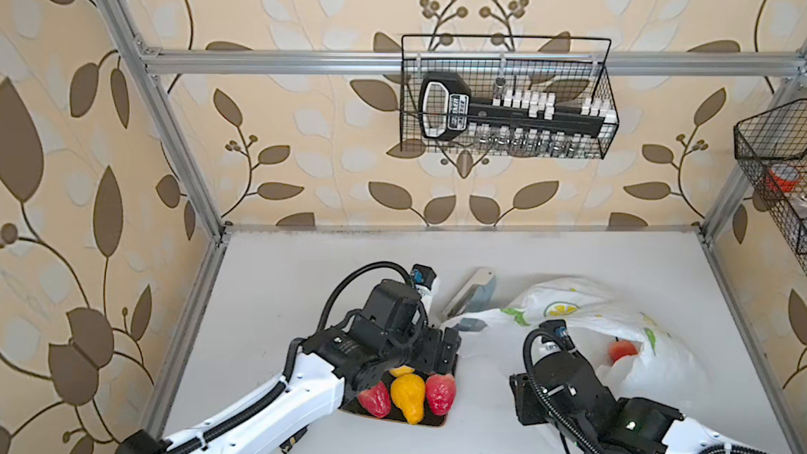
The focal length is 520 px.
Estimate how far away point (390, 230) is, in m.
1.244
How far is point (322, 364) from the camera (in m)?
0.569
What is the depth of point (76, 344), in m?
0.800
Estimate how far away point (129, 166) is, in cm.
89.9
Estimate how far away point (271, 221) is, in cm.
126.6
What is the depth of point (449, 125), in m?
0.887
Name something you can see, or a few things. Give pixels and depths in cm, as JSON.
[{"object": "rear wire basket", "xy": [449, 105], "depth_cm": 85.0}, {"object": "black socket tool set", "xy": [533, 120], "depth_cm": 84.1}, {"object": "red item in basket", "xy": [782, 178], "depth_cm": 89.4}]
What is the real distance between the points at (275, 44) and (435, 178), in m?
0.413
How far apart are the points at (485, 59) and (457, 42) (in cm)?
5.9
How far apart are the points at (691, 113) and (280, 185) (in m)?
0.880
